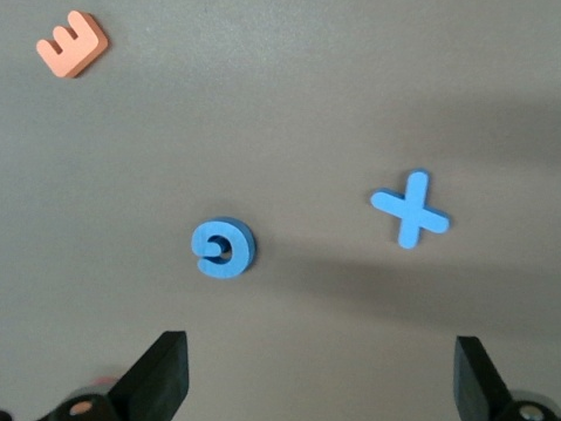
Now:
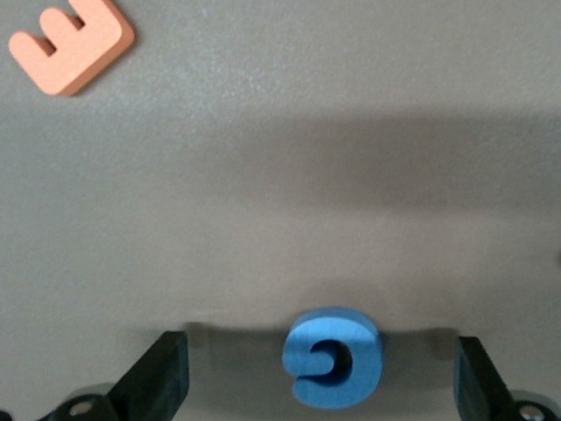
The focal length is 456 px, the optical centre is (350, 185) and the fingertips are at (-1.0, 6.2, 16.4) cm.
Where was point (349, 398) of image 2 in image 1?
[230, 272]
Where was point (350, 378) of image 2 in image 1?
[231, 260]
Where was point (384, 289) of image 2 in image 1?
[255, 208]
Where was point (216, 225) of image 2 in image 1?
[156, 161]
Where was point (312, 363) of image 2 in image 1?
[208, 249]
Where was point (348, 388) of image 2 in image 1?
[229, 266]
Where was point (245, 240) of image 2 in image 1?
[173, 172]
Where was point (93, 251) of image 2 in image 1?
[86, 173]
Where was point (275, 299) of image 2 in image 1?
[191, 210]
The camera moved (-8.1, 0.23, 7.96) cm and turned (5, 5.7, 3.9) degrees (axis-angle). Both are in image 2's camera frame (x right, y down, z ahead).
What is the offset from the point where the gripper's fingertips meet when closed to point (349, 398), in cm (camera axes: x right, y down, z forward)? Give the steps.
Same point in image 1: (230, 272)
Lens distortion: small
With the camera's turn undone = (230, 272) rotated by (-5, -5.7, -3.9) degrees = (185, 328)
Parallax in x = 185 - 349 = -164 px
Pixels from centre = 185 - 350 = -165 px
Depth = (focal length × move right - pixels from centre × move ahead) / parallax = (456 × (-8.1) - (-165) × 7.96) / (-164) = (-3693.6 - (-1313.4)) / (-164) = -2380.2 / (-164) = 14.5 cm
Right of the camera = (x - centre x) × depth / focal length = (349 - 350) × 14.5 / 456 = 0.0 cm
Down from the camera = (y - centre y) × depth / focal length = (398 - 185) × 14.5 / 456 = 6.8 cm
Offset = (right, down, depth) - fingertips = (0.0, 6.8, 14.5) - (-1.0, 6.2, 16.4) = (1.0, 0.6, -1.9) cm
Between the fingers? yes
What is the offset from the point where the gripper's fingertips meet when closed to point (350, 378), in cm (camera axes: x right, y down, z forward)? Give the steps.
Same point in image 1: (231, 260)
Lens distortion: small
With the camera's turn undone = (231, 260) rotated by (-5, -5.7, -3.9) degrees = (185, 315)
Parallax in x = 185 - 350 = -165 px
Pixels from centre = 185 - 350 = -165 px
Depth = (focal length × move right - pixels from centre × move ahead) / parallax = (456 × (-8.1) - (-165) × 7.96) / (-165) = (-3693.6 - (-1313.4)) / (-165) = -2380.2 / (-165) = 14.4 cm
Right of the camera = (x - centre x) × depth / focal length = (350 - 350) × 14.4 / 456 = 0.0 cm
Down from the camera = (y - centre y) × depth / focal length = (378 - 185) × 14.4 / 456 = 6.1 cm
Offset = (right, down, depth) - fingertips = (0.0, 6.1, 14.4) - (-1.0, 6.2, 16.4) = (1.0, -0.1, -2.0) cm
Between the fingers? yes
